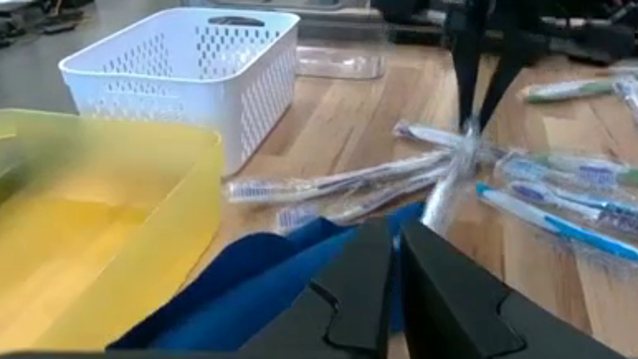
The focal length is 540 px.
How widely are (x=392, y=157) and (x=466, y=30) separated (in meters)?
0.131

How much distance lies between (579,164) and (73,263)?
388mm

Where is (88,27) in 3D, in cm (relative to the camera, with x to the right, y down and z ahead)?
(-185.5, -123.1, 436.8)

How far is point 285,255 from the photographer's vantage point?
11.52 inches

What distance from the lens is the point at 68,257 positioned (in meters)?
0.361

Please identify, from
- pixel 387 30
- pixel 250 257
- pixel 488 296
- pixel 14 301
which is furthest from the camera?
pixel 387 30

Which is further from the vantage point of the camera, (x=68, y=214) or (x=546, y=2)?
(x=68, y=214)

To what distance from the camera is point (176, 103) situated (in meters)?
0.408

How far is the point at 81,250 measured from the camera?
365mm

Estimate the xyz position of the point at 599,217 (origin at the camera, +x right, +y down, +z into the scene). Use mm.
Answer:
(200, 27, 370)

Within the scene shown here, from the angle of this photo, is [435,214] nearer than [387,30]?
Yes

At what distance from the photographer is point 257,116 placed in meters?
0.470

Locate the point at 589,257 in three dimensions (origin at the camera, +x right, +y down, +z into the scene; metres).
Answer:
(0.176, 0.051, 0.339)

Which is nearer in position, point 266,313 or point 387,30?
point 266,313

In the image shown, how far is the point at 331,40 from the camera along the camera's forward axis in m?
0.768

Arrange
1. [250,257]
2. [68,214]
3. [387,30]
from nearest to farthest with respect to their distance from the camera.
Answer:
[250,257] → [68,214] → [387,30]

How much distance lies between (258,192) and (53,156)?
6.07 inches

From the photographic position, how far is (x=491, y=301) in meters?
0.070

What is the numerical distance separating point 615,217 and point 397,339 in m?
0.196

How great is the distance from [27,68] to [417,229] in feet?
13.547

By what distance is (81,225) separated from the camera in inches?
15.35

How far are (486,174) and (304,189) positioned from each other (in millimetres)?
149

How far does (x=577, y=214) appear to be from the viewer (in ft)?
1.240
